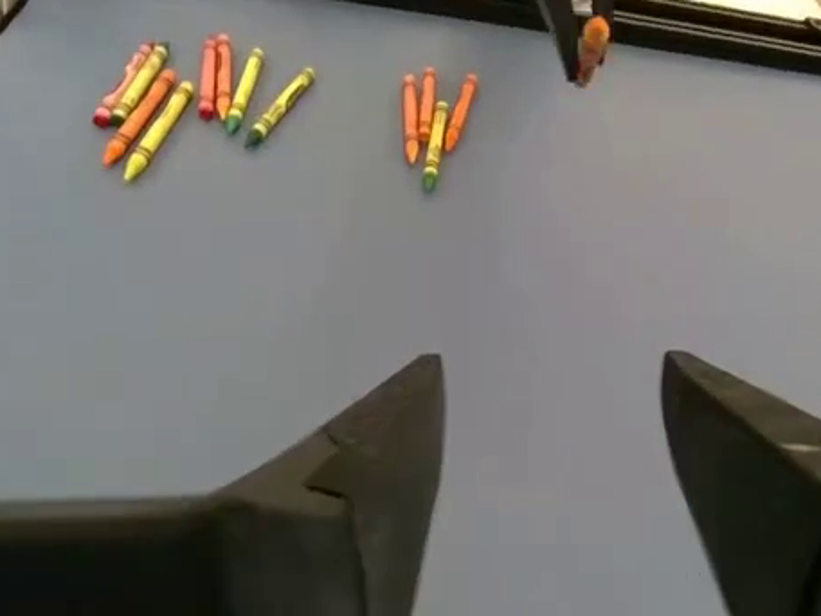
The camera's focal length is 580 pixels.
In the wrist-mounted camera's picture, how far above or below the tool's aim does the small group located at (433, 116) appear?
0.024 m up
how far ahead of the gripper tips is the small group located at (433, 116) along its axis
roughly 0.324 m
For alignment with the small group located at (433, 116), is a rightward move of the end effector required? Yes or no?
no
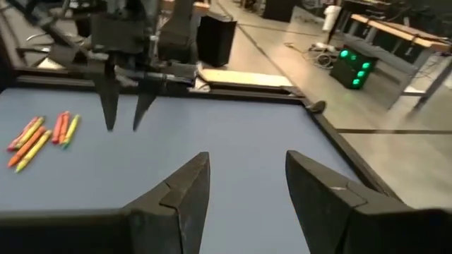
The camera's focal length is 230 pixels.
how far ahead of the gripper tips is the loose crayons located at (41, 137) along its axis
roughly 0.260 m
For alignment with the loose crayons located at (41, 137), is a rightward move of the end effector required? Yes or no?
no
